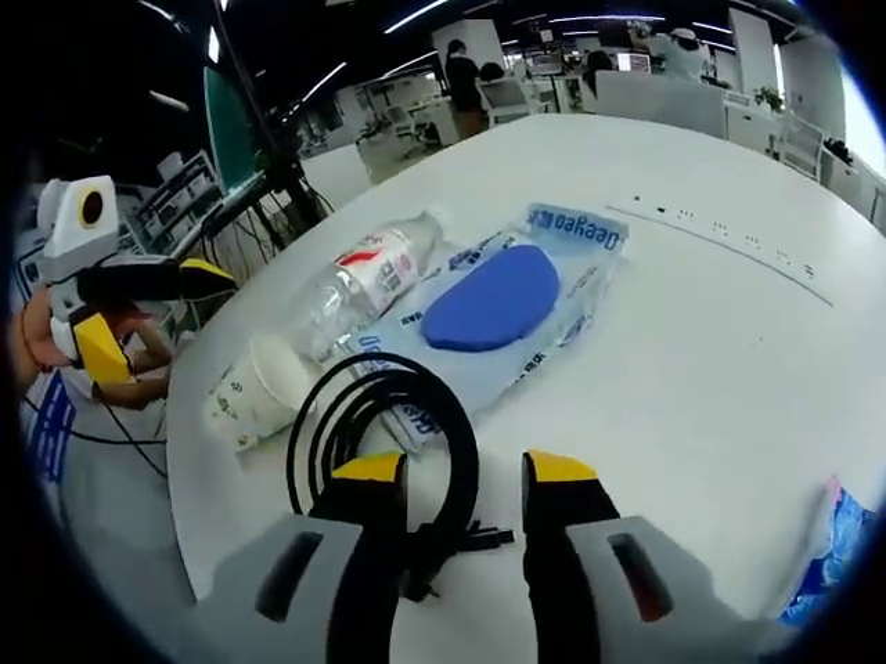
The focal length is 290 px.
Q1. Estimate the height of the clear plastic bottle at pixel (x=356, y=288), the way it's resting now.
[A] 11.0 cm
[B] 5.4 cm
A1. [B]

